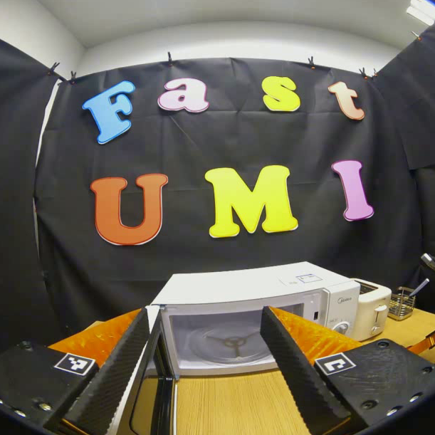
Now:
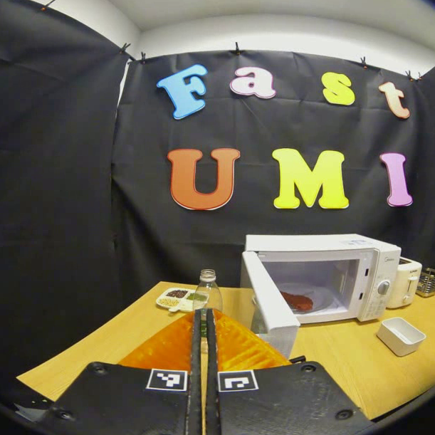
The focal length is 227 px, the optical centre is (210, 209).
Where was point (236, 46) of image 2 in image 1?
[169, 57]
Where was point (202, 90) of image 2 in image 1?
[128, 109]
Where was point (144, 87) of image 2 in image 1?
[70, 110]
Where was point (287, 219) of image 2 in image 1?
[226, 249]
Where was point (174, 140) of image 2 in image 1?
[98, 168]
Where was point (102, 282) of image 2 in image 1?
[40, 323]
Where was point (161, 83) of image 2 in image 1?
[86, 105]
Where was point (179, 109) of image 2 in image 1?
[104, 132]
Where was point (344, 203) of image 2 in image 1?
[293, 224]
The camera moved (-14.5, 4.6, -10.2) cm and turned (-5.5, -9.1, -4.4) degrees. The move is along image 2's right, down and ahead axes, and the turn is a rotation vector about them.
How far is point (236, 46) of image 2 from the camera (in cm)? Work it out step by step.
In image 1: (169, 57)
Lens distortion: too large to triangulate
Depth by eye: about 97.3 cm
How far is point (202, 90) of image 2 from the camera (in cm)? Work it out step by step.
In image 1: (128, 109)
Lens distortion: too large to triangulate
Depth by eye: about 97.2 cm
